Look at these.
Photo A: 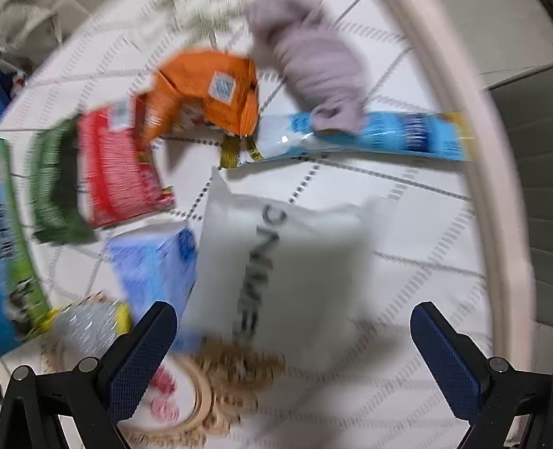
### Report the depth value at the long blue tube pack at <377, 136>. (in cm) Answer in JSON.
{"estimate_cm": 16.9}

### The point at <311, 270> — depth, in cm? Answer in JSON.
{"estimate_cm": 18.8}

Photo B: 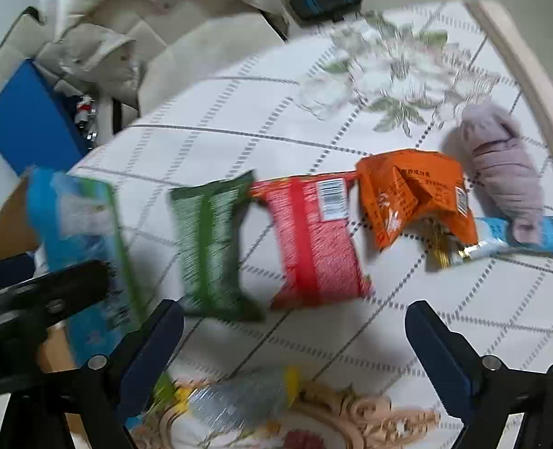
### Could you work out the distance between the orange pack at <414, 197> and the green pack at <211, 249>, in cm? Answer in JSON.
{"estimate_cm": 13.9}

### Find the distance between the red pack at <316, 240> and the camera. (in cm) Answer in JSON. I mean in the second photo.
{"estimate_cm": 18.5}

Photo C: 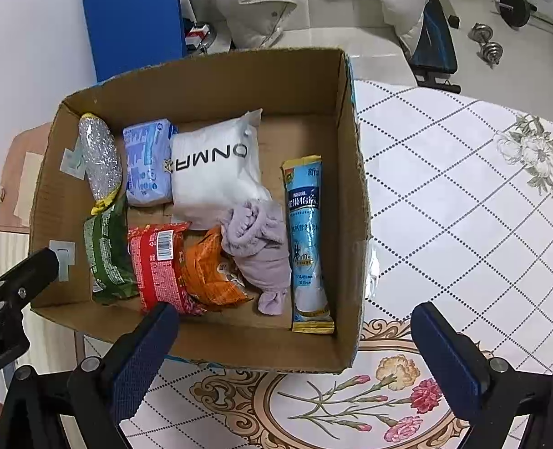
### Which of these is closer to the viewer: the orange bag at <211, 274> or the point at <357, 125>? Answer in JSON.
{"estimate": "point at <357, 125>"}

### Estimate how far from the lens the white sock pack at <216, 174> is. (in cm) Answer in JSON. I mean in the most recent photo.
{"estimate_cm": 24.1}

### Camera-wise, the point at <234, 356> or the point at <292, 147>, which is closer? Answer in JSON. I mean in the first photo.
{"estimate": "point at <292, 147>"}

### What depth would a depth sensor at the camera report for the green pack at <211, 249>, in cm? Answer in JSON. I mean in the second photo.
{"estimate_cm": 19.3}

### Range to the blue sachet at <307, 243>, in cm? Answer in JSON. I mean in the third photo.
{"estimate_cm": 25.3}

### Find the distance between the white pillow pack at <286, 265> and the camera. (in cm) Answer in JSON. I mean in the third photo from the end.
{"estimate_cm": 18.7}

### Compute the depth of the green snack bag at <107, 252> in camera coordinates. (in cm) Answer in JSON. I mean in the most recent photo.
{"estimate_cm": 25.8}

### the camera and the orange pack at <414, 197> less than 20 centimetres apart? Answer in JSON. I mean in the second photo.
{"estimate": true}

